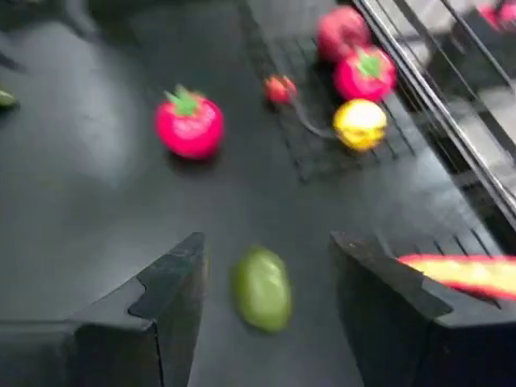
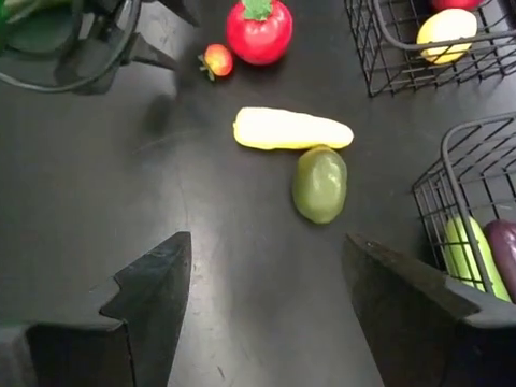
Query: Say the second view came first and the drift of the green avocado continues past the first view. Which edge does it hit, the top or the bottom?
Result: The bottom.
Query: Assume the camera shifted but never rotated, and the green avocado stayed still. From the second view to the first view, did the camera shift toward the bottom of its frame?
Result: No.
